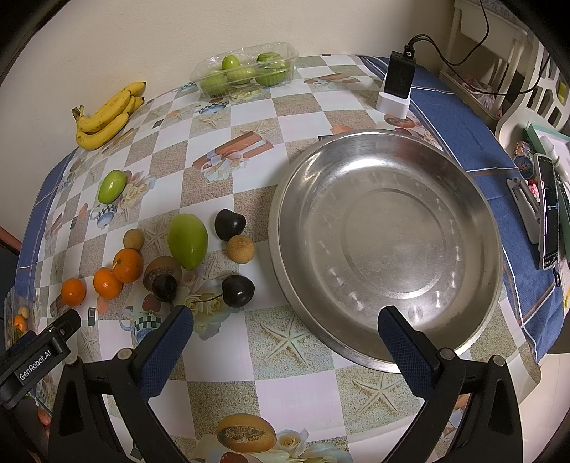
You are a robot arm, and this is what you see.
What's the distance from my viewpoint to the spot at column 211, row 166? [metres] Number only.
0.247
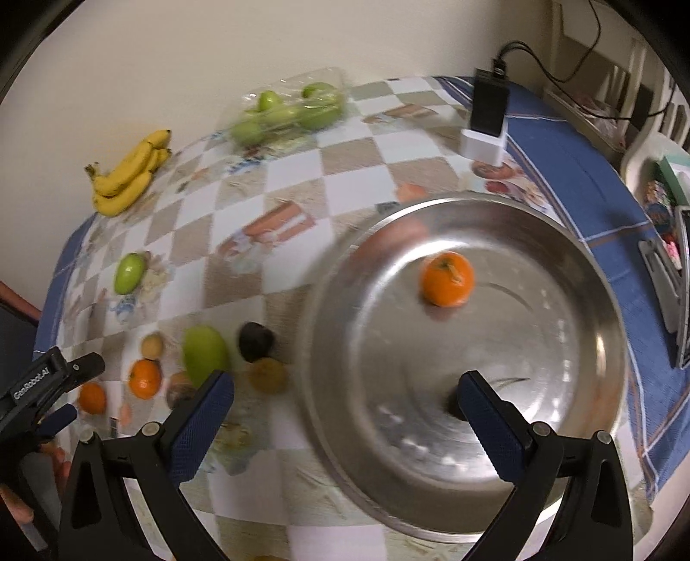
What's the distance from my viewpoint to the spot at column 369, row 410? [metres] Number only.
0.159
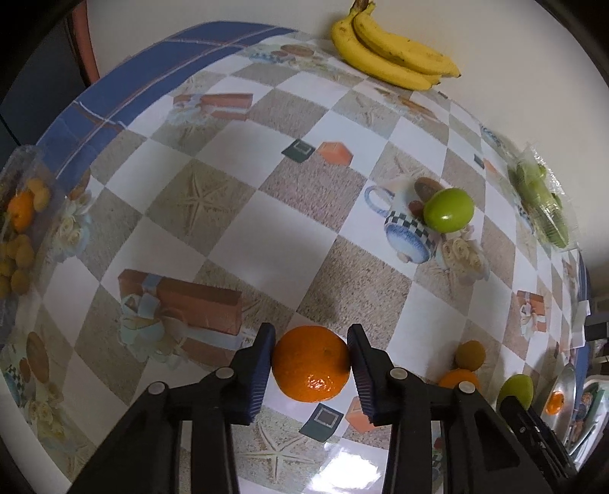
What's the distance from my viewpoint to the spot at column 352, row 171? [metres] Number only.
0.180
